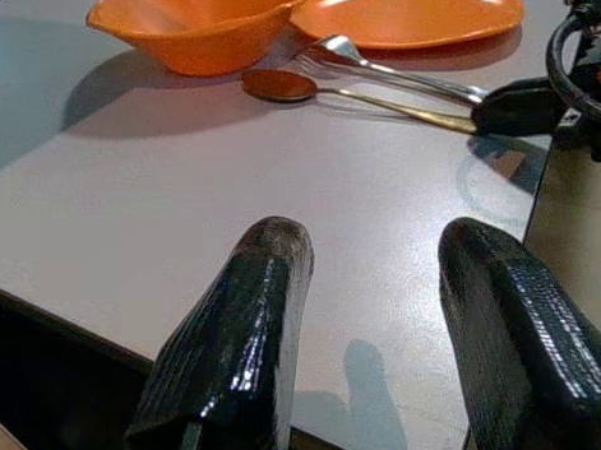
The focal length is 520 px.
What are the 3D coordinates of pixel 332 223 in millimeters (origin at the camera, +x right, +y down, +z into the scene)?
(17, -1, 272)

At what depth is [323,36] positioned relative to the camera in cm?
43.6

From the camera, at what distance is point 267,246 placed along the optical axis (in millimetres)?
83

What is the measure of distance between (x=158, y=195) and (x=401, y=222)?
0.472 feet

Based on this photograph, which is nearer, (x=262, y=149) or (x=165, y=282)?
(x=165, y=282)

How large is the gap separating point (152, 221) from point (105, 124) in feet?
0.438

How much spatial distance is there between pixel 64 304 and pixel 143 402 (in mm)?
210

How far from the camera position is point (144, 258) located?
27.0 cm

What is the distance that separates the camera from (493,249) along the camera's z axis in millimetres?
79

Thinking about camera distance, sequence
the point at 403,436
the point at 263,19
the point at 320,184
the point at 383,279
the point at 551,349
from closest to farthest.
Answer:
the point at 551,349 → the point at 403,436 → the point at 383,279 → the point at 320,184 → the point at 263,19

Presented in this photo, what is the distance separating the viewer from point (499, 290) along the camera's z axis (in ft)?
0.231

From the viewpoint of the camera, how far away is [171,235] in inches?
11.08

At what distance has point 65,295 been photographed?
0.841 feet

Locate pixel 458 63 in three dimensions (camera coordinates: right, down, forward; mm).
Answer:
(124, -127, 394)

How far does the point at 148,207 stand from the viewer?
303 mm

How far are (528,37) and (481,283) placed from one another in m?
0.413

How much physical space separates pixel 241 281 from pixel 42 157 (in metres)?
0.336

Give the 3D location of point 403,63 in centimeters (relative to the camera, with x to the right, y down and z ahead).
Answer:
(8.3, -13.0, 40.5)

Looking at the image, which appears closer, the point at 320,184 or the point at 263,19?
the point at 320,184

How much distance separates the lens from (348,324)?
0.222 m

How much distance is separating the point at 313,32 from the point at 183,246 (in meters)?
0.252

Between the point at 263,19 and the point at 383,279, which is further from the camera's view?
the point at 263,19

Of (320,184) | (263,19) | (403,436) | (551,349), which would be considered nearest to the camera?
(551,349)
